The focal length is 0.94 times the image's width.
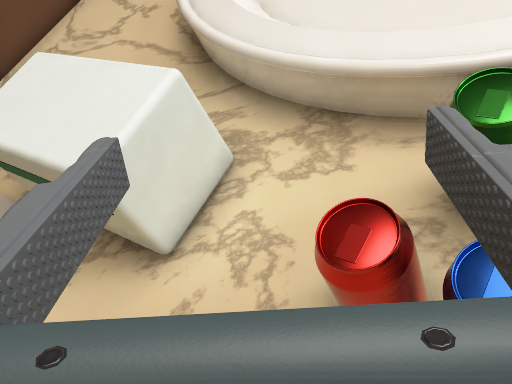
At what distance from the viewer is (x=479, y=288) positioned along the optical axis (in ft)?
0.787

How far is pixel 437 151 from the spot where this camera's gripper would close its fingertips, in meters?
0.067

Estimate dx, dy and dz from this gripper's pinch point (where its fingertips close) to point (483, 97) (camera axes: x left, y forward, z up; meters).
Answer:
(-0.138, 0.100, 0.042)

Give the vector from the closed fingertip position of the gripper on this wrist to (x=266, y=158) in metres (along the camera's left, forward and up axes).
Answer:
(-0.005, 0.295, 0.016)

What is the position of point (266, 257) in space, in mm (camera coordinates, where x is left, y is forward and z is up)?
(-9, 429, -58)

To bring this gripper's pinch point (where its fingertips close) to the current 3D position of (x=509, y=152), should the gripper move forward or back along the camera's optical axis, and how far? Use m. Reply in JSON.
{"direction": "back", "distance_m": 0.059}

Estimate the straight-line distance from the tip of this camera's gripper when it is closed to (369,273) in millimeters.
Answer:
105

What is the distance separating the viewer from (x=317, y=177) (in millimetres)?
462

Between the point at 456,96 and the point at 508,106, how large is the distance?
32mm

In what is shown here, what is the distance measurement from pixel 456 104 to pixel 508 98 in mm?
30

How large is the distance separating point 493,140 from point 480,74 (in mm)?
51

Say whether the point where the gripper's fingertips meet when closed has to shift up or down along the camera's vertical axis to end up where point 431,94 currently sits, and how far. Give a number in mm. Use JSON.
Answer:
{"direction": "up", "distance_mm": 68}

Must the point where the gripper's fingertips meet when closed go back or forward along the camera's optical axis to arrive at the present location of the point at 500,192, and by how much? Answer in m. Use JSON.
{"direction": "back", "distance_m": 0.077}

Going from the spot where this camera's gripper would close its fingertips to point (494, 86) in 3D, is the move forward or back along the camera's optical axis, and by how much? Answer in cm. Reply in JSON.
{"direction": "forward", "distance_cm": 10.3}

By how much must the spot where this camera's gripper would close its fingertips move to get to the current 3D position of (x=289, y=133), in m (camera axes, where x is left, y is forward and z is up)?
(-0.029, 0.304, 0.043)

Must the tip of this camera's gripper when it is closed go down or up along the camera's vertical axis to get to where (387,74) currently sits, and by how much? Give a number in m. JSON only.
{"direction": "up", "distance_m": 0.084}

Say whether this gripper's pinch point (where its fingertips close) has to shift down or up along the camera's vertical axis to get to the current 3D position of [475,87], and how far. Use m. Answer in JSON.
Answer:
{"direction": "up", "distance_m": 0.050}

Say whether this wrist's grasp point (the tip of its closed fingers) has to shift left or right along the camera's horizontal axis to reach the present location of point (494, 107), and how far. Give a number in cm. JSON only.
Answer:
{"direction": "right", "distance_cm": 14.1}

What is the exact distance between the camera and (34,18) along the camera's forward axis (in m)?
0.895

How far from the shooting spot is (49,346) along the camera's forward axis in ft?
0.255
